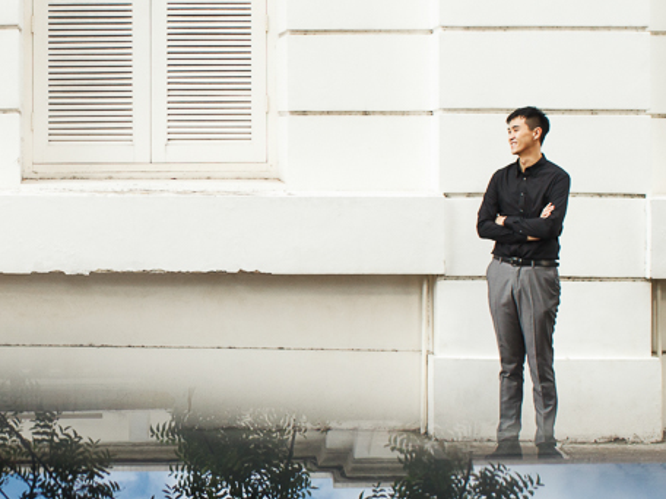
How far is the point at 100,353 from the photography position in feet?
23.9

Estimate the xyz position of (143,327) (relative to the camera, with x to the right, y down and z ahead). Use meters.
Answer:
(-1.20, 0.50, 7.43)

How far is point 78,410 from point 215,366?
251 inches

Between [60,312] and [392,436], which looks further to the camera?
[60,312]

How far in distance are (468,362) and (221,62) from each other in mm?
2575

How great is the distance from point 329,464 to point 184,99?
694 centimetres

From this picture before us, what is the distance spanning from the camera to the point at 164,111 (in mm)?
7933

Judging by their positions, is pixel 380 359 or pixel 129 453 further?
pixel 380 359

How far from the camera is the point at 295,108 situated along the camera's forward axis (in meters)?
7.59

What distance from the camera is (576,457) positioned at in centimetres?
157

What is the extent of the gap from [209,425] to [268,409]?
9cm

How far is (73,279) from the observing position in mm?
7366

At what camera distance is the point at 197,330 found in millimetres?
7483

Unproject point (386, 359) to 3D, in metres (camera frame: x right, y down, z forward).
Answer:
(0.32, 0.70, 7.62)

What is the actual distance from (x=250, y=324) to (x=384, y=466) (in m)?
6.37

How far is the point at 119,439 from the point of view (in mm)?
1172

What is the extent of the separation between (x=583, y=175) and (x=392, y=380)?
1.74m

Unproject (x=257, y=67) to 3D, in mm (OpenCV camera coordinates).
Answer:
(-514, -1230, 7974)

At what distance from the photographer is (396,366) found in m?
7.63

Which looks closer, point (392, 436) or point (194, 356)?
point (392, 436)

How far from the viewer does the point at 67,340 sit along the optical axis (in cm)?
735
